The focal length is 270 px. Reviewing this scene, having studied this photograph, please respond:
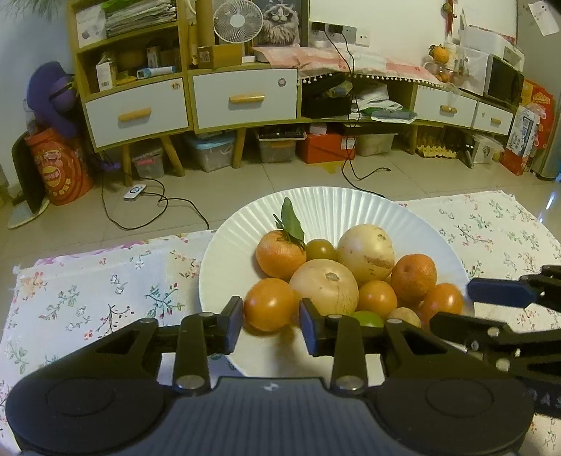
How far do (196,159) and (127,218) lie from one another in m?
0.379

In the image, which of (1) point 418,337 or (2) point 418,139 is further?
(2) point 418,139

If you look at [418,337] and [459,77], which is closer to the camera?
[418,337]

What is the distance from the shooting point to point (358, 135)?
1.068 m

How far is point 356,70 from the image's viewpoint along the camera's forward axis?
872 millimetres

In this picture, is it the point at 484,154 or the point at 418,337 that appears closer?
the point at 418,337

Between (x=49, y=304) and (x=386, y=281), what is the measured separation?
31.3 centimetres

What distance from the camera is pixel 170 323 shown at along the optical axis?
0.183 meters

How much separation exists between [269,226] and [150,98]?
31.44 inches

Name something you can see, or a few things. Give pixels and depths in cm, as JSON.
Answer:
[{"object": "pale melon", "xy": [323, 287], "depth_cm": 17.0}, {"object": "fan", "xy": [237, 20], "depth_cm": 76.5}, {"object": "tiled floor", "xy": [242, 182], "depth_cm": 97.4}, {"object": "leafy tangerine", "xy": [280, 253], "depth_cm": 19.4}, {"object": "white plate", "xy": [242, 225], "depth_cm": 22.6}, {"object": "orange tomato", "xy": [269, 303], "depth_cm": 14.9}]

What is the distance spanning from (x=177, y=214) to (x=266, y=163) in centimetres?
43.6

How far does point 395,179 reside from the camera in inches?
40.36

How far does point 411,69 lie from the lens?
3.114 ft

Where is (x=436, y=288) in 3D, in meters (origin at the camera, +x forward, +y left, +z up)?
(0.161, -0.109, -0.040)

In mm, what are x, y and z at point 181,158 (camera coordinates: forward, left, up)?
(1028, 400, 288)

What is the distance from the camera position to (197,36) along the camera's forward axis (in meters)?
0.769

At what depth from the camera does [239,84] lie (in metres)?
0.819

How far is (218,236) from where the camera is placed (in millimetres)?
209
